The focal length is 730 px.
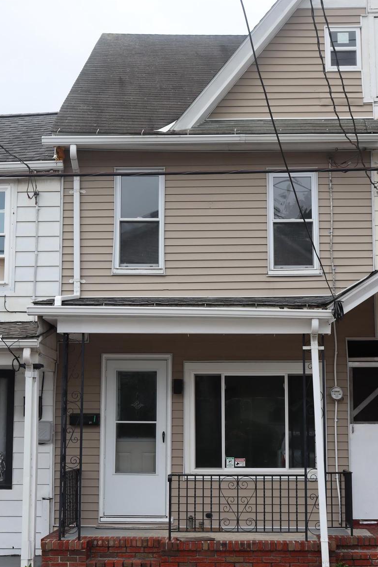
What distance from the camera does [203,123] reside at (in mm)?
10691

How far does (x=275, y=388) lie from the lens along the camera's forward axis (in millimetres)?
10440

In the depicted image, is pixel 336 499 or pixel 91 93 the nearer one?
pixel 336 499

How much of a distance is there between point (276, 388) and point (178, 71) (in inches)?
246

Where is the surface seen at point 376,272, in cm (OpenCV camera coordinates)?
(234, -14, 902)

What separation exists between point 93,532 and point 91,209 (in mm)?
4506

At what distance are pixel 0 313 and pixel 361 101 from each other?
616cm

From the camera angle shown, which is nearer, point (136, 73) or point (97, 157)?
point (97, 157)

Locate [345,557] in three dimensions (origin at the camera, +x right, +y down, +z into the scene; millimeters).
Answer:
(1902, 3345, 8872)

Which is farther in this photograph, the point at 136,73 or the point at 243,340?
the point at 136,73

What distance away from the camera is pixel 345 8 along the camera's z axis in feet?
35.7

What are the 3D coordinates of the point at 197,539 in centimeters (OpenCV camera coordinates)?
(11, 317, 906)

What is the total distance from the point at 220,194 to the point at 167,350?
2409 mm

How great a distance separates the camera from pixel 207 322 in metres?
9.17

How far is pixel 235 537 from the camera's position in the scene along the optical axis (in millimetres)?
9234

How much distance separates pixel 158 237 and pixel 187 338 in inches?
60.8

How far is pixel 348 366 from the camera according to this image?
10.3m

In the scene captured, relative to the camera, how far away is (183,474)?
9.38m

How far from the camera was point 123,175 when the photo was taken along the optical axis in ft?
28.5

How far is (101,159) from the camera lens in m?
10.7

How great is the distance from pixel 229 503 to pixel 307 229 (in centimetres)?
399
